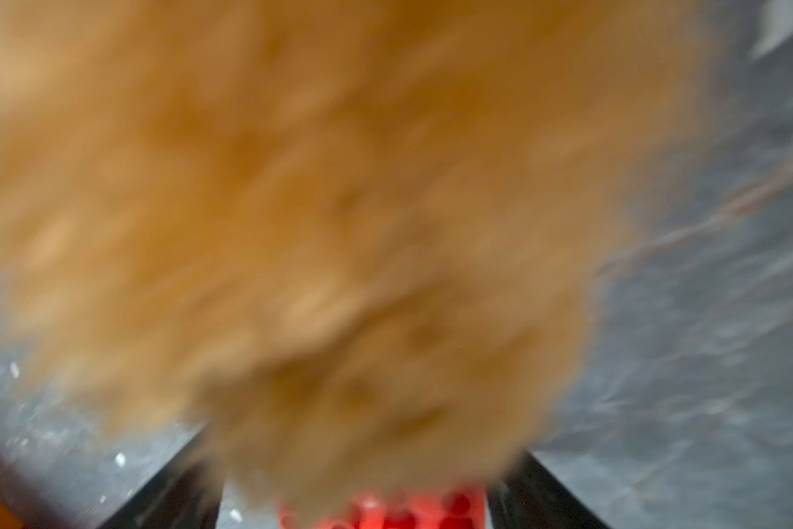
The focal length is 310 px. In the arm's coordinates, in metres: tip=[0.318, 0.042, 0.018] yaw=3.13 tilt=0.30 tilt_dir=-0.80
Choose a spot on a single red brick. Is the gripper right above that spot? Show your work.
Single red brick: pixel (409, 513)
Going straight down, the gripper lands at: (368, 412)
Error right in the picture ≈ 0.016 m
Error up in the picture ≈ -0.012 m
Picture right, in the arm's axes = (cos(yaw), sin(yaw)) = (cos(3.13), sin(3.13)) = (-1.000, 0.012)
Picture up, in the arm's axes = (-sin(yaw), cos(yaw)) = (-0.012, -1.000)
Move = error right × picture right + error up × picture up = 0.016 × (-1.000, 0.012) + (-0.012) × (-0.012, -1.000) = (-0.016, 0.012) m
Target = tip + move = (0.318, 0.042) + (-0.016, 0.012) = (0.302, 0.054) m
Length of the move = √((-0.016)² + 0.012²) = 0.02000 m
Lined up (within 0.02 m)? 0.02000 ≥ 0.02, so no
